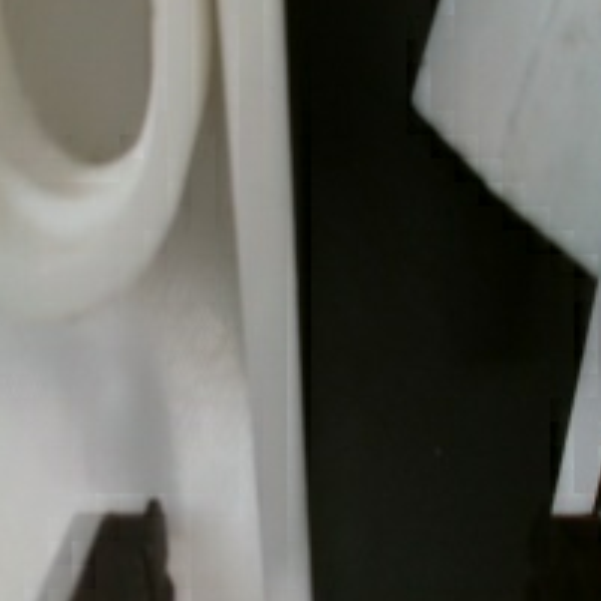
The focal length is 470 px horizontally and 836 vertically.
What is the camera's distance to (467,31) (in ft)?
0.231

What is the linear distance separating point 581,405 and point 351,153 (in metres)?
0.064

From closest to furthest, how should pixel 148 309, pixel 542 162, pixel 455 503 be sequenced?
1. pixel 542 162
2. pixel 148 309
3. pixel 455 503

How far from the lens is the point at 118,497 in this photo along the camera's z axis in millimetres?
93

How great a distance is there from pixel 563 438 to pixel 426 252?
4.5 cm

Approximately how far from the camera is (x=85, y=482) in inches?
3.59

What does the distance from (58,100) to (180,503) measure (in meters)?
0.047

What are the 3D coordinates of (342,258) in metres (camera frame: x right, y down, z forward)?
(0.008, -0.005, 0.090)

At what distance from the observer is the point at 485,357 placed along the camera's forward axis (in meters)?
0.099

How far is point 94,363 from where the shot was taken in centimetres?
8.6

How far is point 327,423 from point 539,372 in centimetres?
4.7

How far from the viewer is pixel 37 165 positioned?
7.4cm

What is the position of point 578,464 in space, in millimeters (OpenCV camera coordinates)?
(65, 22, 108)

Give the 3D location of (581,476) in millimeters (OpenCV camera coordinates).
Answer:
(66, 23, 109)

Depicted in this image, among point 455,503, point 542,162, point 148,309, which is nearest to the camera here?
point 542,162

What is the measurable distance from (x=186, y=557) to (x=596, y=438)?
9.3 centimetres

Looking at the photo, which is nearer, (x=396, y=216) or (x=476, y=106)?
(x=476, y=106)

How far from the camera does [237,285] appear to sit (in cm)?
8.6

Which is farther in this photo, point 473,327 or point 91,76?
point 473,327

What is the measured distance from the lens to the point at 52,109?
7.7cm

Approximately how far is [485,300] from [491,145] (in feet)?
0.124

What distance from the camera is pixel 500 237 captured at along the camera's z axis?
3.66 inches
